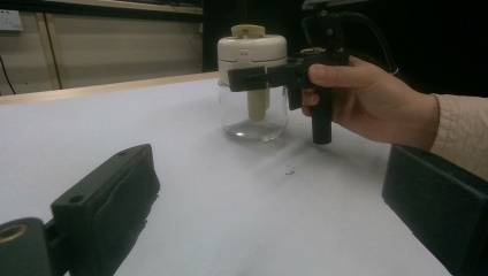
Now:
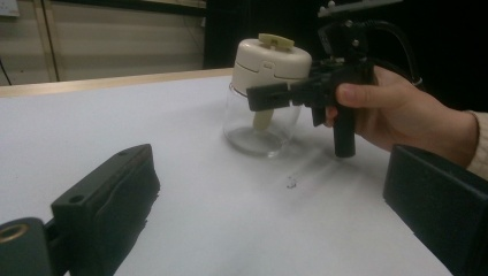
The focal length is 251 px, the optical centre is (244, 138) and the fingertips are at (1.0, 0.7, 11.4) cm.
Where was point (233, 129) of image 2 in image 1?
[231, 124]
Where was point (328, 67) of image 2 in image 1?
[305, 54]
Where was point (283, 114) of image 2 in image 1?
[276, 105]
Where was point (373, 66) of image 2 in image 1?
[349, 55]
